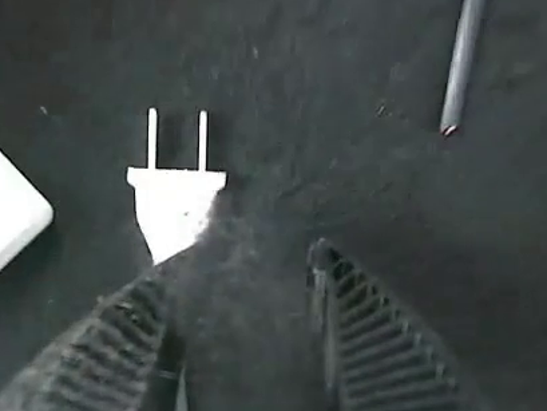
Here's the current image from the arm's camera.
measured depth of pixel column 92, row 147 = 156 millimetres.
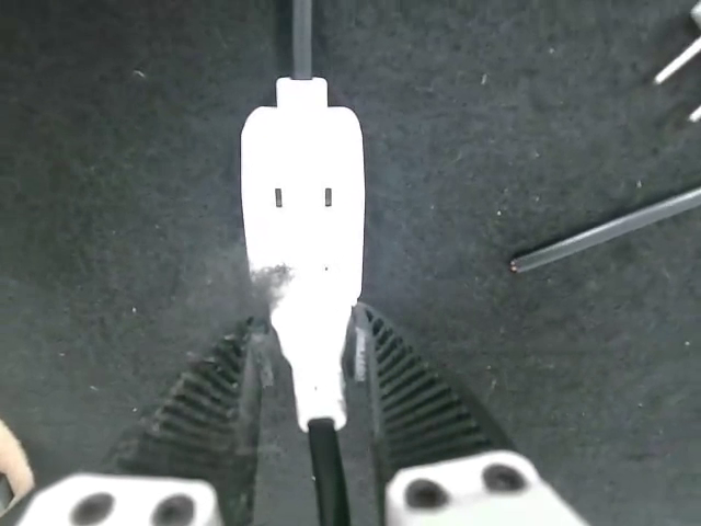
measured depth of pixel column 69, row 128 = 127 millimetres.
